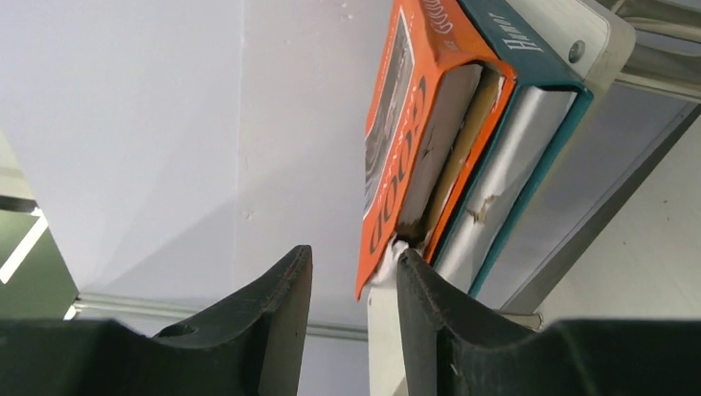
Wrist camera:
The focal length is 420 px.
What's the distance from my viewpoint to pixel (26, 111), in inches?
23.5 inches
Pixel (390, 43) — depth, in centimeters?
40.4 centimeters
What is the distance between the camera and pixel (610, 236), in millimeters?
544 millimeters
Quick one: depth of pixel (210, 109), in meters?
0.581 meters
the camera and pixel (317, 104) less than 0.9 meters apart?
Yes
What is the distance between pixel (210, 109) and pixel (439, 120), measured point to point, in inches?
17.7 inches
